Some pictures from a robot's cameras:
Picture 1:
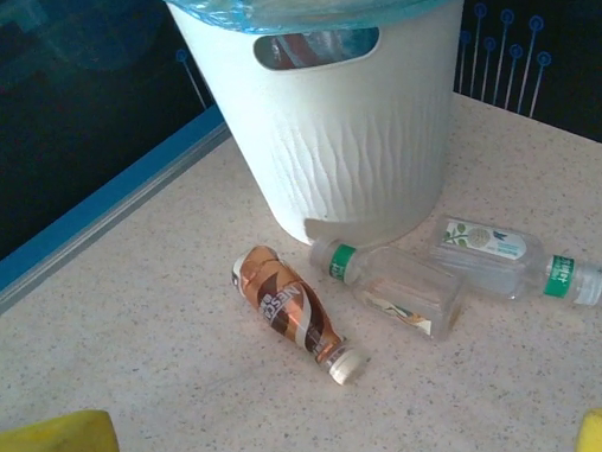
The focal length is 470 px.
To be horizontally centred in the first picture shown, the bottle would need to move left.
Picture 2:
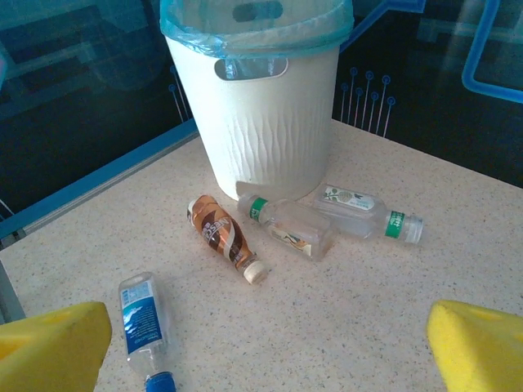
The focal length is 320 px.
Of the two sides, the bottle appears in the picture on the left.
